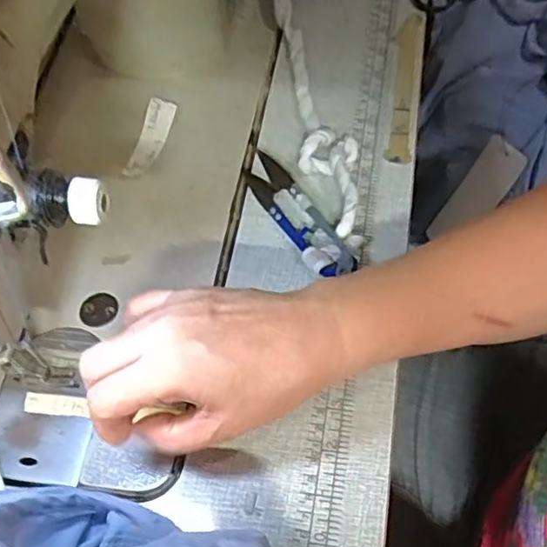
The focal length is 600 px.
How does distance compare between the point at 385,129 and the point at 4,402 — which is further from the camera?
the point at 385,129

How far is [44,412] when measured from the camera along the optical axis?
34.8 centimetres

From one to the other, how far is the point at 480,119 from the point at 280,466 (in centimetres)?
42.3

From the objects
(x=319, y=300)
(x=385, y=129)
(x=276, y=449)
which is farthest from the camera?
(x=385, y=129)

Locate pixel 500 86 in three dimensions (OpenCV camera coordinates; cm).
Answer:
(21.0, -16.4, 58.6)

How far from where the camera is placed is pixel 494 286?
0.30 m

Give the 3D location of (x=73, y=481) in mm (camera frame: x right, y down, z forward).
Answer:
(-111, 118, 324)

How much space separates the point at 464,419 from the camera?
491 millimetres

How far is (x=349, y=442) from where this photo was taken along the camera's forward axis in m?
0.32

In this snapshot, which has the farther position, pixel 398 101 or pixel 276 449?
pixel 398 101

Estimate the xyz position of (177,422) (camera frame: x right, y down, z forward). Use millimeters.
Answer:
(-46, 74, 284)

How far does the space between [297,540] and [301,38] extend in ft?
1.23

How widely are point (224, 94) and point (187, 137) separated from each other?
0.05 meters

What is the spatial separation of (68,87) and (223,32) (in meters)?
0.13

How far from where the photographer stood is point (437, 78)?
2.011 feet

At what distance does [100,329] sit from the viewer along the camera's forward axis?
378mm

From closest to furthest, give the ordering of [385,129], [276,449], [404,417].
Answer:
[276,449] < [385,129] < [404,417]

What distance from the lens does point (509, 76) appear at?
0.58 metres

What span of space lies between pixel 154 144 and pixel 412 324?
255 millimetres

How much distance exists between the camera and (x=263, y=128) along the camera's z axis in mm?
464

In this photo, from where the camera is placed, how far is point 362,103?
0.47 metres

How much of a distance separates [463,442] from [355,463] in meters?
0.21

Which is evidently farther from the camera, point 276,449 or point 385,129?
point 385,129
